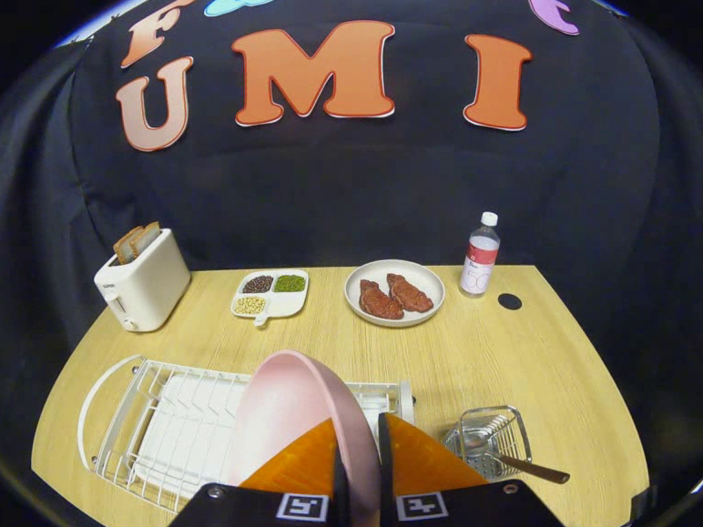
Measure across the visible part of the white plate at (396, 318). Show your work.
Real span ≈ 19.5 cm
Edges: (345, 293), (444, 293)
Span in pixels = 444 - 345 = 99 px
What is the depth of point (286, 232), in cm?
72.1
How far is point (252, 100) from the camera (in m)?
0.483
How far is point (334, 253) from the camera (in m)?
0.759
